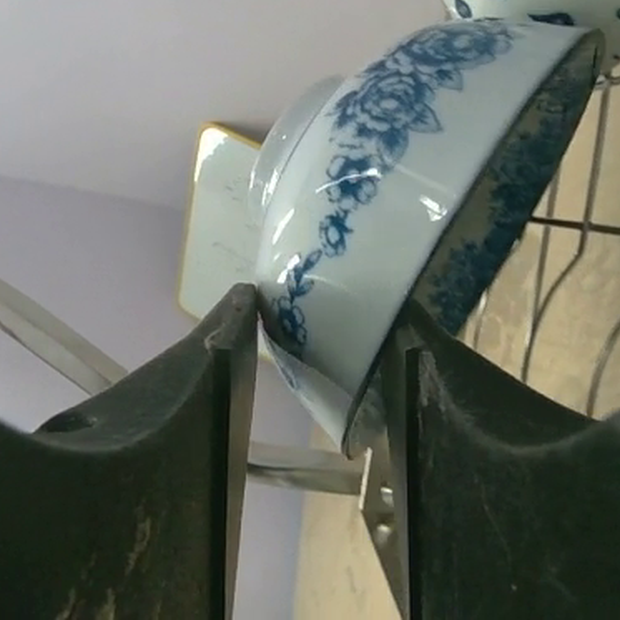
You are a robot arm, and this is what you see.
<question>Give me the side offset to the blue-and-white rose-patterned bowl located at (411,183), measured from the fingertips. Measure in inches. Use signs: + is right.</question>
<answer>0.6</answer>
